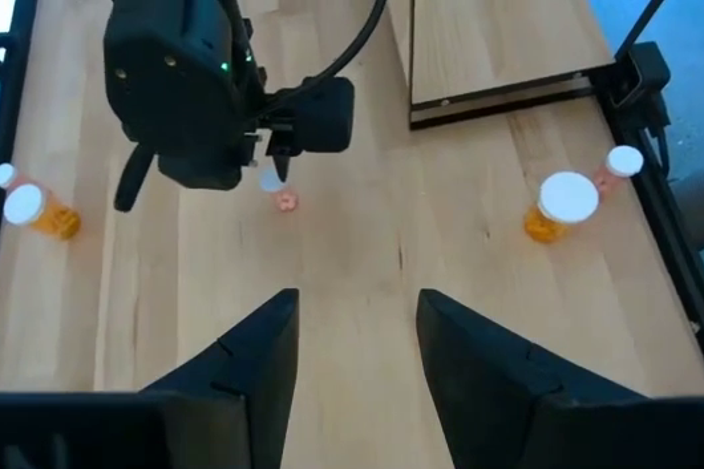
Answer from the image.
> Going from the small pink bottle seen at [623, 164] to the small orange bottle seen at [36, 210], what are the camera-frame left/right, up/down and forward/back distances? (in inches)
left by 22.0 inches / down by 1.3 inches / forward by 3.6 inches
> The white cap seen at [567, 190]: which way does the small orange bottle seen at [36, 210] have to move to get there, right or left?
right
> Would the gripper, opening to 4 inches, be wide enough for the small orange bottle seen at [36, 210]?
yes
